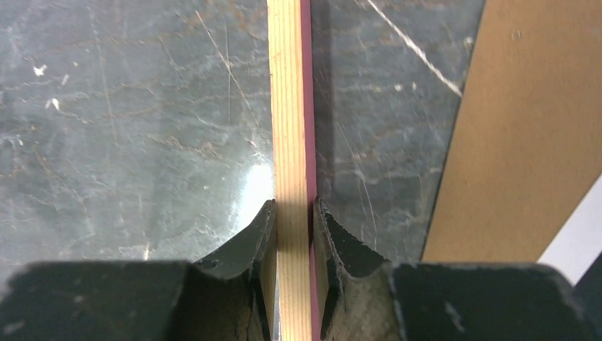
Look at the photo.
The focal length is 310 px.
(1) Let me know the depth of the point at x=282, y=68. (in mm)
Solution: 136 mm
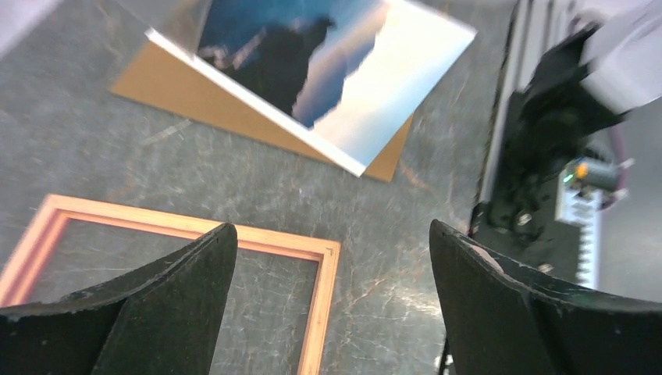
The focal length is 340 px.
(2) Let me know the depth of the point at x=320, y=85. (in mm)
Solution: 456 mm
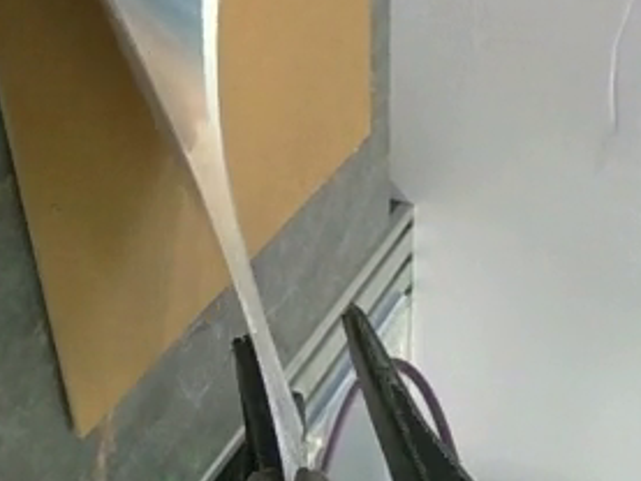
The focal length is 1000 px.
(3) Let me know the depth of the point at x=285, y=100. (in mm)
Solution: 515 mm
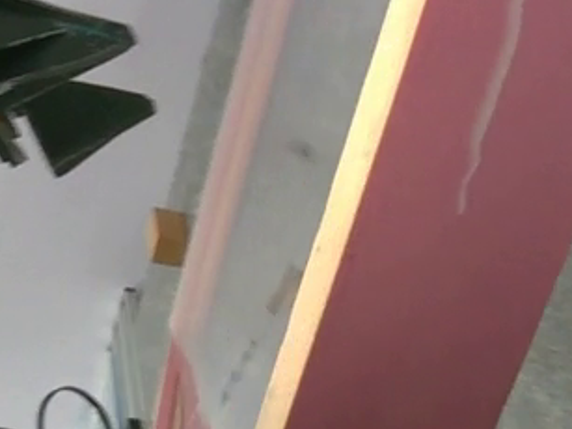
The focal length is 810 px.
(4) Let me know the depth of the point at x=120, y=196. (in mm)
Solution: 806 mm
